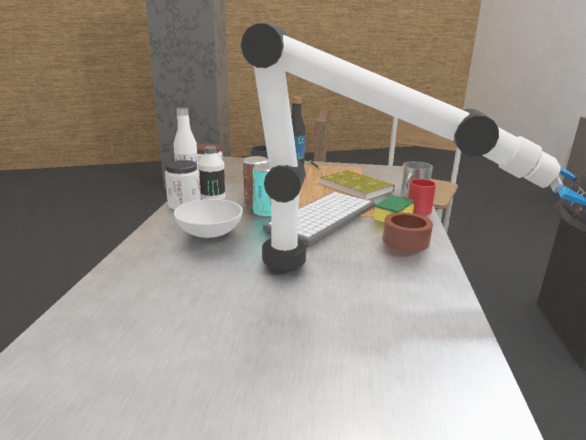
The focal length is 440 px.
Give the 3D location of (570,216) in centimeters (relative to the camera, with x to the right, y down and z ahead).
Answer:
(46.9, -0.5, 74.9)

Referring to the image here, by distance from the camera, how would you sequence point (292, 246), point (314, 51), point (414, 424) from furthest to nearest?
1. point (292, 246)
2. point (314, 51)
3. point (414, 424)

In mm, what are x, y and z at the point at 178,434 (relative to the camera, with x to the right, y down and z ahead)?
(-130, 243, 502)

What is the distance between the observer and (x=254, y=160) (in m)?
1.11

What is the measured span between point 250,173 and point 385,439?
73.8 cm

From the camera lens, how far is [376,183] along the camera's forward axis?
4.214ft

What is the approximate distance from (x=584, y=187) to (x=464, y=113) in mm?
231

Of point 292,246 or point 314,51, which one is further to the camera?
point 292,246

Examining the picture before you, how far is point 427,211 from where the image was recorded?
44.26 inches

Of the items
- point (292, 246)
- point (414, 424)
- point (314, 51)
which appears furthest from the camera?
point (292, 246)

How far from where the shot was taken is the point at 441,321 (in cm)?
71.3

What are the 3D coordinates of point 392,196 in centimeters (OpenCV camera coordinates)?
(25.4, -6.0, 113.5)

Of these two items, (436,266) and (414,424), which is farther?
(436,266)

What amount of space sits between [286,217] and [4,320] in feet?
6.08

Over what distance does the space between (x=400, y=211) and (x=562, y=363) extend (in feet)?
4.40

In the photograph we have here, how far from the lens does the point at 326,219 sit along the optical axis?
1.04 m

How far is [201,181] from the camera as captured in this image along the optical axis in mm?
1173

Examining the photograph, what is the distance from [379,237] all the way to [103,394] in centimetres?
64.4

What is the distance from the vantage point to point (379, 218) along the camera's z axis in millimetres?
1081

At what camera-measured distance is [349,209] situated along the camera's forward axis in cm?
110.3

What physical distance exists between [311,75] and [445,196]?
1823 mm

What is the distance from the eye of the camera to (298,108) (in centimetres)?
138.7
